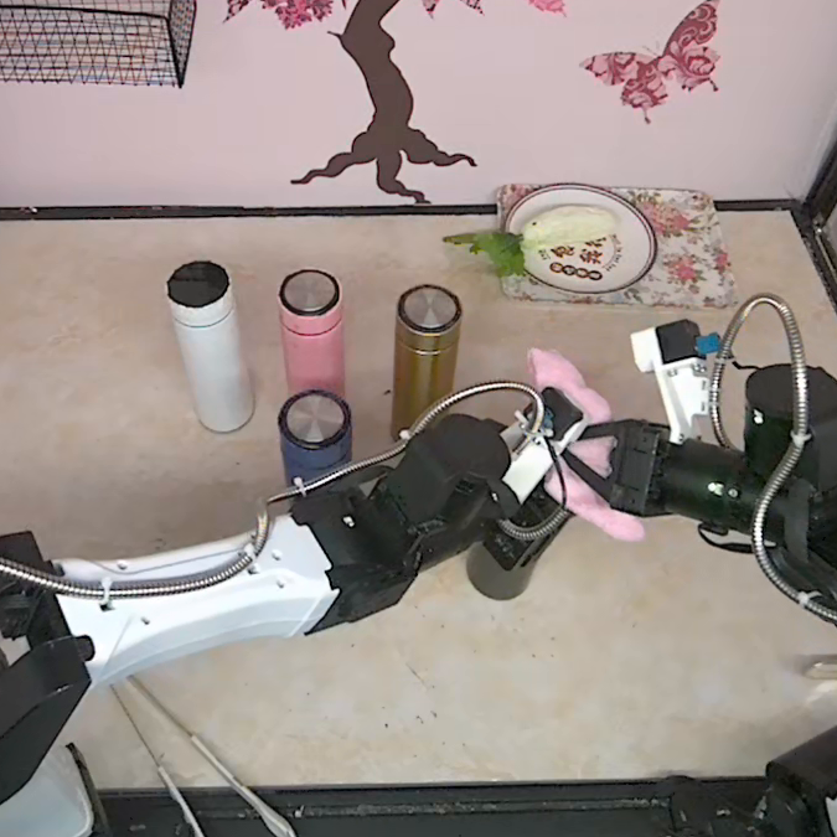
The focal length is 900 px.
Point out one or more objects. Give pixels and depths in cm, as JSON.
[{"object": "metal tongs", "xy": [269, 819], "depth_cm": 74.6}, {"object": "toy napa cabbage", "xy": [580, 243], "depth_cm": 117.8}, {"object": "white round plate", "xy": [636, 231], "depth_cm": 118.5}, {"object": "floral rectangular tray", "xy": [690, 267], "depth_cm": 117.5}, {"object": "white thermos black lid", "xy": [200, 298], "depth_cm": 84.8}, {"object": "pink thermos", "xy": [310, 298], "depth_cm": 86.2}]
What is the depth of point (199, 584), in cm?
50.7
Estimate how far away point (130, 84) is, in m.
0.90
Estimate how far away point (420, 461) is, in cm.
59.7
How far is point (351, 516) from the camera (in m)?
0.61
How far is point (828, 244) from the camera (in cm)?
126.0
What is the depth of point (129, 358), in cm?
108.6
